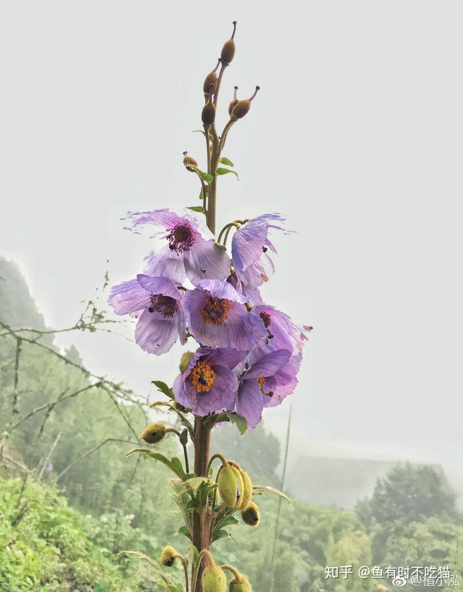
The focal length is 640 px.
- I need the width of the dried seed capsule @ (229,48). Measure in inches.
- 0.3 in
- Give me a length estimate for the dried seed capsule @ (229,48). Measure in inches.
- 1.3 in
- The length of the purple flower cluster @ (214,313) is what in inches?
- 5.8 in
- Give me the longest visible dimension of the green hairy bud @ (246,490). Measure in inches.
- 0.9 in
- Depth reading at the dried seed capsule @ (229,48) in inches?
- 18.1 in
